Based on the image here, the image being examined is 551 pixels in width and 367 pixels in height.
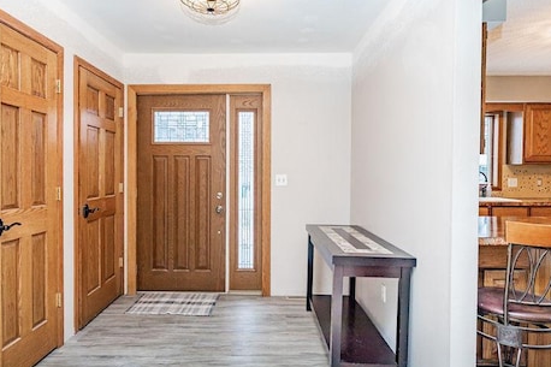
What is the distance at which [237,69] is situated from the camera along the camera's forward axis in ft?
12.6

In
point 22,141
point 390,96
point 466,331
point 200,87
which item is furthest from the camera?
point 200,87

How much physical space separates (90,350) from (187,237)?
150cm

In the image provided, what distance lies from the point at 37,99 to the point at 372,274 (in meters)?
2.27

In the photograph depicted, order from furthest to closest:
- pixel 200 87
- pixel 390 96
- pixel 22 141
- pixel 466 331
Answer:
pixel 200 87 > pixel 390 96 > pixel 22 141 > pixel 466 331

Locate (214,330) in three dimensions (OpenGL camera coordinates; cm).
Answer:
(-47, -113, -308)

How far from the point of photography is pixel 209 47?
142 inches

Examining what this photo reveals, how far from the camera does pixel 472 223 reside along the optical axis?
5.99 ft

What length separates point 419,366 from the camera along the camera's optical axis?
7.28ft

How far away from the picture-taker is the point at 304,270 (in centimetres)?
392

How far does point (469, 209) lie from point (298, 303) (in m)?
2.26

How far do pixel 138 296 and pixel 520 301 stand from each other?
3179 mm

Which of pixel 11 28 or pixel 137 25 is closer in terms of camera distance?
pixel 11 28

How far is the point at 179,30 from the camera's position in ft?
10.4

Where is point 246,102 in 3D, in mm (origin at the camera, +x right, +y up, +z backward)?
(-298, 802, -3954)

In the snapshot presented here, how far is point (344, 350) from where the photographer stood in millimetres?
2473

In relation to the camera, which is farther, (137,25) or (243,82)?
(243,82)

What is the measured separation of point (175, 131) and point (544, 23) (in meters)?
3.29

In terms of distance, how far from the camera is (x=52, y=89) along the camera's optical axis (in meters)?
2.55

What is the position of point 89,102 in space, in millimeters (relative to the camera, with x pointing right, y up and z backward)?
(-1486, 643, -3122)

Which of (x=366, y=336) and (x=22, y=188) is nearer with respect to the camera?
(x=22, y=188)

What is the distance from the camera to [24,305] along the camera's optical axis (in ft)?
7.57

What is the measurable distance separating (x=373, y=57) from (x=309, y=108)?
0.95 m
